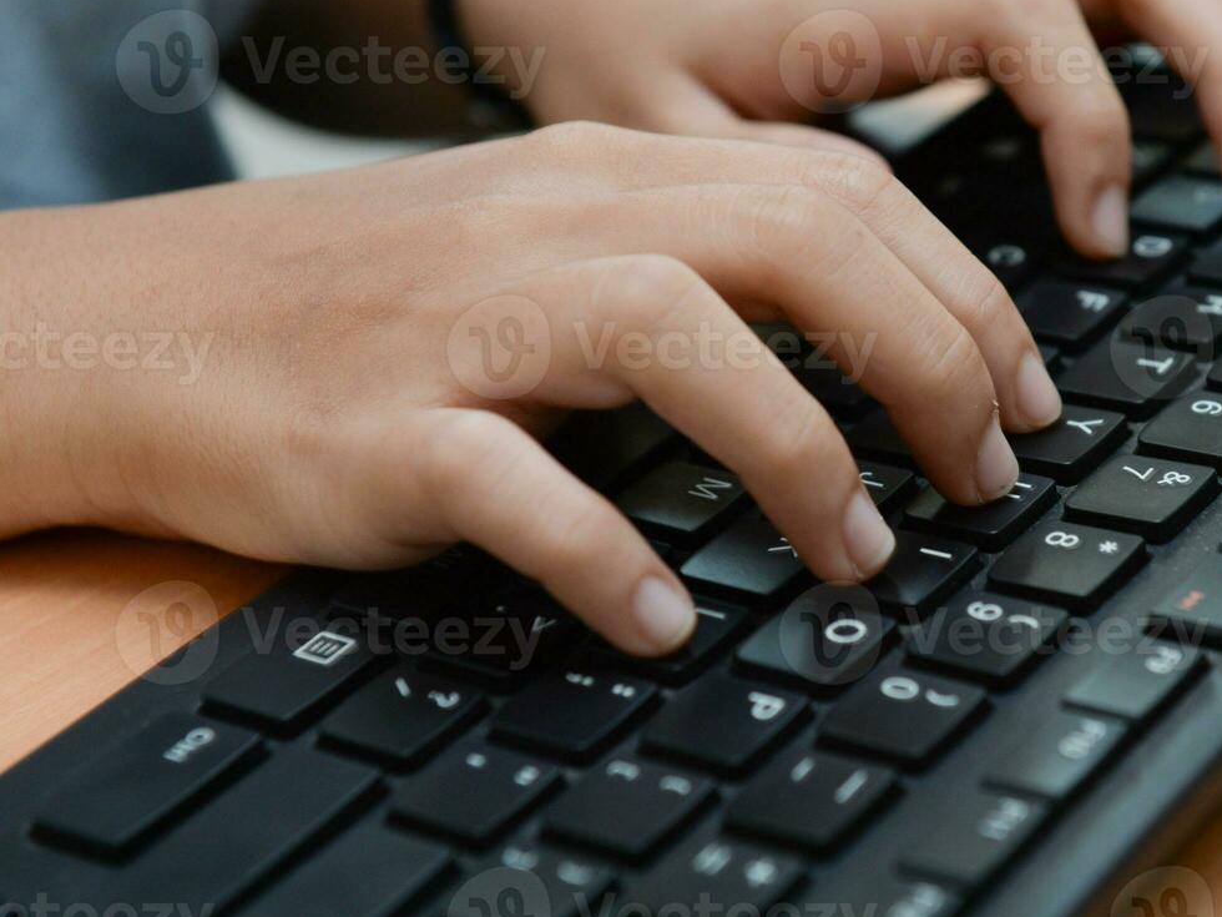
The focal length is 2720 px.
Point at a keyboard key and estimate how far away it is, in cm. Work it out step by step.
Location: (144, 784)
Edges: (45, 835), (252, 732)
Apparent size = √((252 − 45)² + (835 − 732)²) = 231 px
Physical size ≈ 2.2 cm
Depth = focal length × physical size ÷ apparent size = 2720 × 2.2 ÷ 231 = 25.9 cm
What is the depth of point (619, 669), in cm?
27.2
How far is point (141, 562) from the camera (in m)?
0.307
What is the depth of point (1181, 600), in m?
0.271
